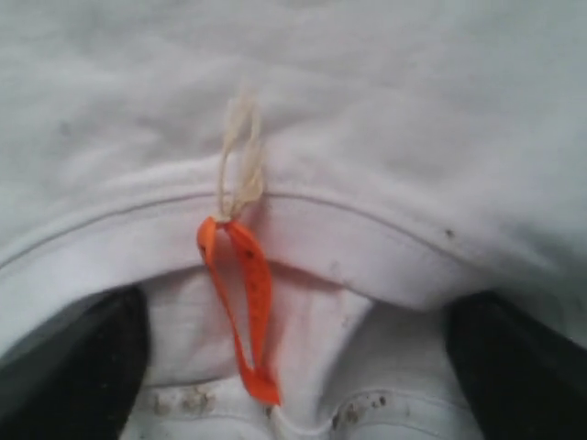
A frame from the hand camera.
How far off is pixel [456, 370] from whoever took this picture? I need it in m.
0.103 meters

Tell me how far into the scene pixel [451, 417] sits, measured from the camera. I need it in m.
0.124 meters

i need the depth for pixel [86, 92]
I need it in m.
0.103 meters

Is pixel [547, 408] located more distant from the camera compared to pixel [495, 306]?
no

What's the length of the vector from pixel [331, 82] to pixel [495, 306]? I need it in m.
0.061 meters

